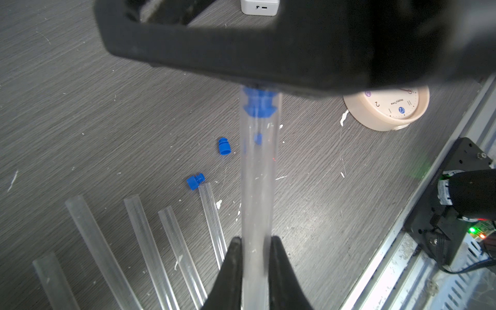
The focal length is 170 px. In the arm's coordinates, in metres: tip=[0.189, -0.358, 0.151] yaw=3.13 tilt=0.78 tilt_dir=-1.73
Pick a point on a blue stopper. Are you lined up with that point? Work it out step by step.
Blue stopper: pixel (224, 147)
Going straight down, the gripper lands at: (250, 248)
Error right in the picture: about -0.018 m
Error up in the picture: about 0.095 m
Picture right, in the arm's axes = (cos(yaw), sin(yaw)) = (cos(3.13), sin(3.13)) = (-1.000, 0.012)
Picture up, in the arm's axes = (-sin(yaw), cos(yaw)) = (-0.012, -1.000)
Move = error right * picture right + error up * picture up = -0.018 * (-1.000, 0.012) + 0.095 * (-0.012, -1.000) = (0.017, -0.095) m
Target = tip + move = (0.189, -0.358) + (0.017, -0.095) = (0.206, -0.453) m
Distance to move = sqrt(0.017^2 + (-0.095)^2) = 0.097 m
Lined up (within 0.02 m)? 0.097 >= 0.02, so no
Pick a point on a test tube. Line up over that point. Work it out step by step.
Test tube: pixel (169, 222)
Going straight down, the gripper lands at: (250, 248)
Error right in the picture: about -0.081 m
Error up in the picture: about 0.004 m
Picture right, in the arm's axes = (cos(yaw), sin(yaw)) = (cos(3.13), sin(3.13)) = (-1.000, 0.012)
Picture up, in the arm's axes = (-sin(yaw), cos(yaw)) = (-0.012, -1.000)
Move = error right * picture right + error up * picture up = -0.081 * (-1.000, 0.012) + 0.004 * (-0.012, -1.000) = (0.081, -0.005) m
Target = tip + move = (0.189, -0.358) + (0.081, -0.005) = (0.270, -0.363) m
Distance to move = sqrt(0.081^2 + (-0.005)^2) = 0.081 m
Lined up before moving (within 0.02 m)? 0.081 >= 0.02, so no
